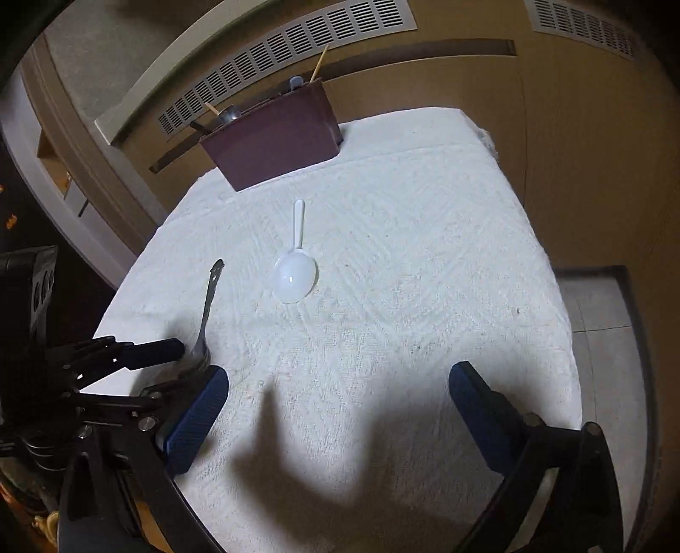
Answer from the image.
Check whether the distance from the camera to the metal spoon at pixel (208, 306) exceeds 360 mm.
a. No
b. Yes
a
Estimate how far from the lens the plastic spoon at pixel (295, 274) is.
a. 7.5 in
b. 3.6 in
a
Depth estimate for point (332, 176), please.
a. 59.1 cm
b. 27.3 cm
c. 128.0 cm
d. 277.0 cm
b
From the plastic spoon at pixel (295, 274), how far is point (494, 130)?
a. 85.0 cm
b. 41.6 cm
b
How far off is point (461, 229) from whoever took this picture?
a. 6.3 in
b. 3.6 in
a
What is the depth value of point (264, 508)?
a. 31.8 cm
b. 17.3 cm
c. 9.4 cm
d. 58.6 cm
c
